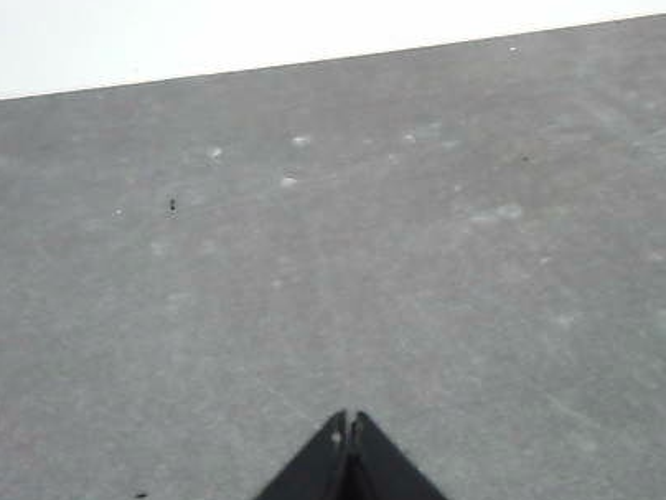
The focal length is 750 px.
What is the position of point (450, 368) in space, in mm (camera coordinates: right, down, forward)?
(50, 51, 316)

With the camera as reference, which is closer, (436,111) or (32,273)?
(32,273)

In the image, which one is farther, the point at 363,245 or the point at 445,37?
the point at 445,37

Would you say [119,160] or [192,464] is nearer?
[192,464]

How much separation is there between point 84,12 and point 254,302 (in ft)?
1.369

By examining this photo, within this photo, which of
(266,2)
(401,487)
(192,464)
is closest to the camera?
(401,487)

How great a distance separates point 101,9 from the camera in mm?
673

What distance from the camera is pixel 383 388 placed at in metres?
0.309

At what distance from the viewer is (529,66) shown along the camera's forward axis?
0.647 m

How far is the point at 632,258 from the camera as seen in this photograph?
376 millimetres

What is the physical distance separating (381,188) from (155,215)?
0.142 meters

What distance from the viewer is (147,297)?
0.388 metres

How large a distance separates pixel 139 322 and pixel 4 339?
65 millimetres

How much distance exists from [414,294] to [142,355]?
132 millimetres

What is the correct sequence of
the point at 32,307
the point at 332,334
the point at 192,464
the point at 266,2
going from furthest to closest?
the point at 266,2 > the point at 32,307 > the point at 332,334 > the point at 192,464

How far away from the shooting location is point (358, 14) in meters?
0.703

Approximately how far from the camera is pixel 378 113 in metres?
0.586

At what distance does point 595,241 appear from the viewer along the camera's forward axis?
39.3 centimetres

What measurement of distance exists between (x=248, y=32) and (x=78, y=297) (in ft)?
1.249

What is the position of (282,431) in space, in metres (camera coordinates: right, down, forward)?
(-0.020, 0.072, 0.293)

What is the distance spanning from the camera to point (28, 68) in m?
0.687

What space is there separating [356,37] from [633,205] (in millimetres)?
369

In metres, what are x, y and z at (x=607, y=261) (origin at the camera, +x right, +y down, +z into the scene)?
(0.139, 0.006, 0.377)
